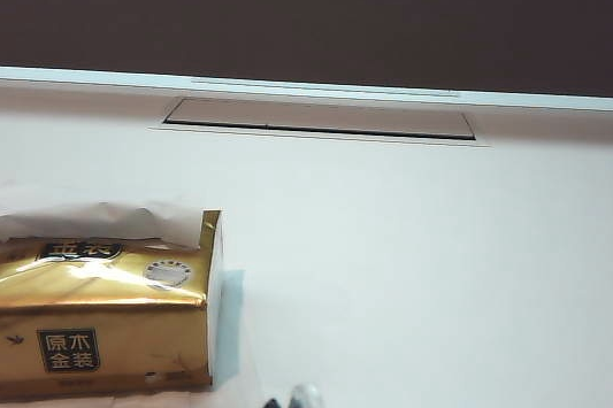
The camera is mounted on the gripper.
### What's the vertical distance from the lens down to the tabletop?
About 230 mm.

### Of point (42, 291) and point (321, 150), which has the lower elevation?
Point (321, 150).

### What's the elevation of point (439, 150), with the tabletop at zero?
About 0 mm.

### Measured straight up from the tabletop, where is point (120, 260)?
About 67 mm.

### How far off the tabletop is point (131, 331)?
About 46 mm.

